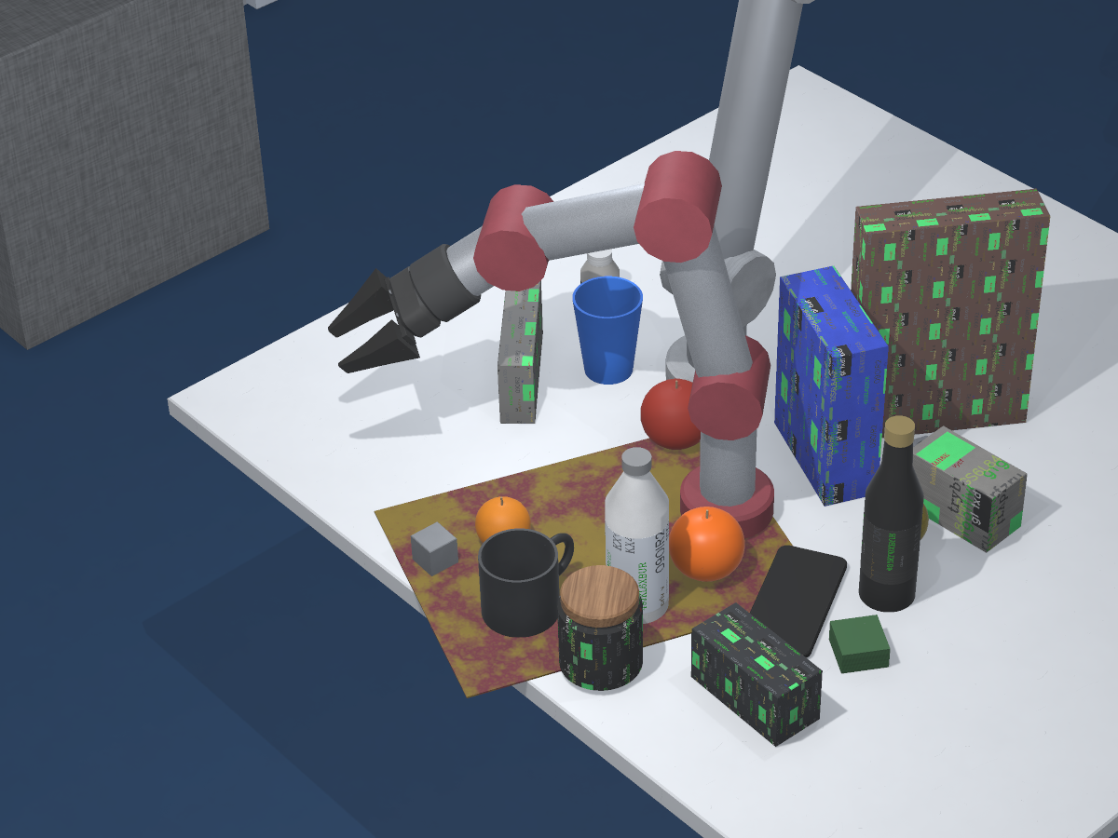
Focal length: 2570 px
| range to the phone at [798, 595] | 2.72 metres |
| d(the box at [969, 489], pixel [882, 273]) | 0.25 metres |
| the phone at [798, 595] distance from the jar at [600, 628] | 0.26 metres |
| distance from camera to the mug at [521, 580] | 2.64 metres |
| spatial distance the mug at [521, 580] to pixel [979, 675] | 0.48 metres |
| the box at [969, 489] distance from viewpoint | 2.75 metres |
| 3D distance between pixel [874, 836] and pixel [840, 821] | 0.04 metres |
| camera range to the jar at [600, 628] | 2.57 metres |
